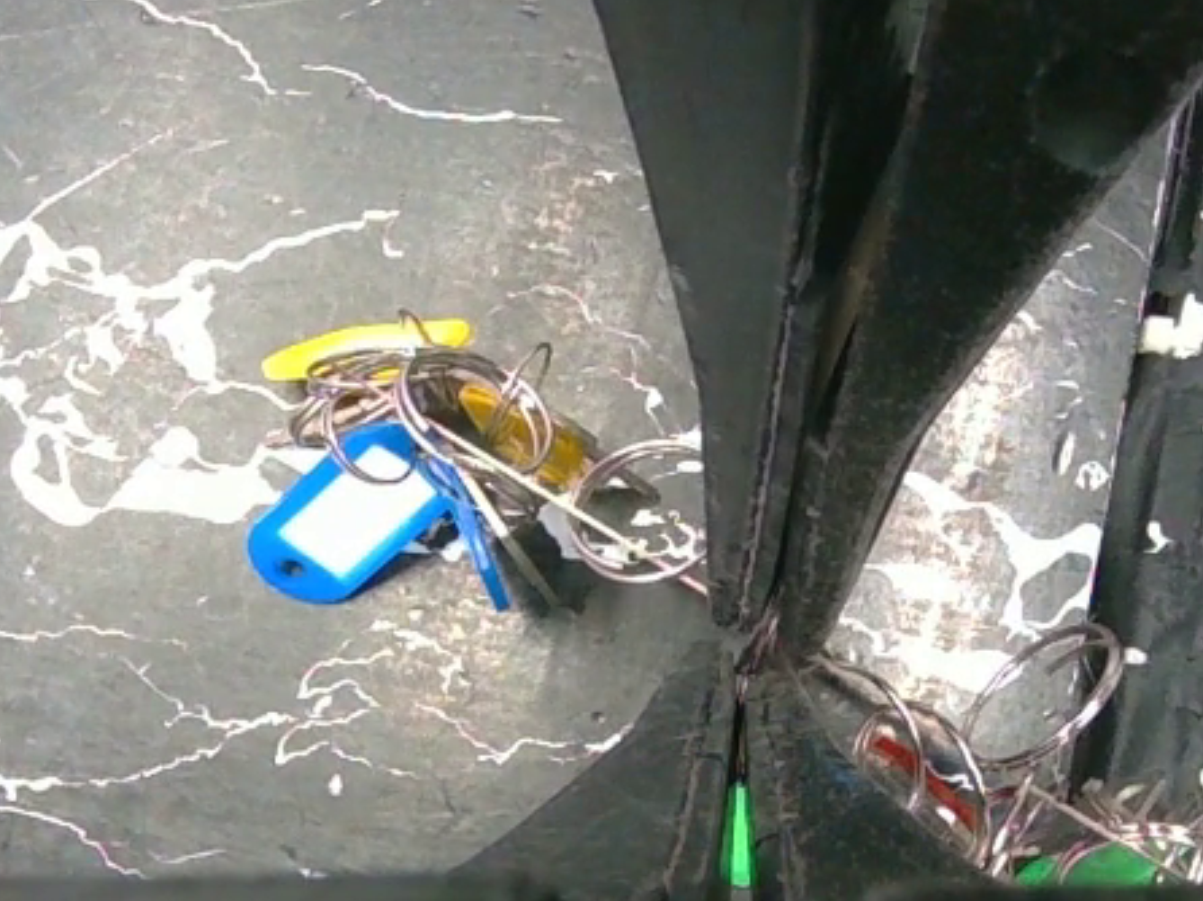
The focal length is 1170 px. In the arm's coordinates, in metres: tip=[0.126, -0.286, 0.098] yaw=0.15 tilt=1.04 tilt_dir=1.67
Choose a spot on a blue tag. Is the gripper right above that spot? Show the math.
Blue tag: at (343, 519)
Spot straight below the gripper: (706, 684)
Gap right in the picture ≈ -0.069 m
Gap up in the picture ≈ 0.031 m
Picture right, in the arm's axes = (cos(yaw), sin(yaw)) = (cos(0.15), sin(0.15)) = (0.989, 0.149)
Picture up, in the arm's axes = (-sin(yaw), cos(yaw)) = (-0.149, 0.989)
Move = gap right × picture right + gap up × picture up = -0.069 × (0.989, 0.149) + 0.031 × (-0.149, 0.989) = (-0.073, 0.020) m
Goal = tip + move = (0.126, -0.286) + (-0.073, 0.020) = (0.053, -0.266) m
Length of the move = √((-0.073)² + 0.020²) = 0.076 m
Lined up (within 0.02 m)? 0.076 ≥ 0.02, so no
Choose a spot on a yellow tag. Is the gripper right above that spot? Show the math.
Yellow tag: at (392, 335)
Spot straight below the gripper: (706, 684)
Gap right in the picture ≈ -0.063 m
Gap up in the picture ≈ 0.068 m
Picture right, in the arm's axes = (cos(yaw), sin(yaw)) = (cos(0.15), sin(0.15)) = (0.989, 0.149)
Picture up, in the arm's axes = (-sin(yaw), cos(yaw)) = (-0.149, 0.989)
Move = gap right × picture right + gap up × picture up = -0.063 × (0.989, 0.149) + 0.068 × (-0.149, 0.989) = (-0.072, 0.058) m
Goal = tip + move = (0.126, -0.286) + (-0.072, 0.058) = (0.054, -0.228) m
Length of the move = √((-0.072)² + 0.058²) = 0.092 m
Lined up (within 0.02 m)? 0.092 ≥ 0.02, so no
